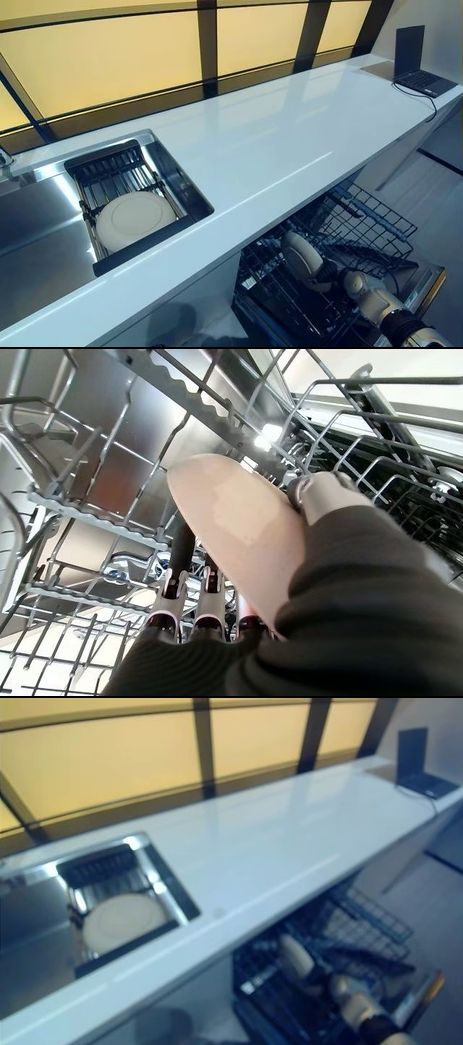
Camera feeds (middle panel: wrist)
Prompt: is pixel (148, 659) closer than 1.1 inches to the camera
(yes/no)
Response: no

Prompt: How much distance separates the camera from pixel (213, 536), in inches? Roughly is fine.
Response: 3 inches

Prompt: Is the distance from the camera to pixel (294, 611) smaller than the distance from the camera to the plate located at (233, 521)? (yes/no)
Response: yes

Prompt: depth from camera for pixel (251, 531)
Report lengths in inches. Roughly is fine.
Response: 3 inches

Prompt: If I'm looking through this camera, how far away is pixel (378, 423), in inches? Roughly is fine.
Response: 8 inches

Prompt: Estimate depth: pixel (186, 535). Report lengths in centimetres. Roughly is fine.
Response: 12 centimetres

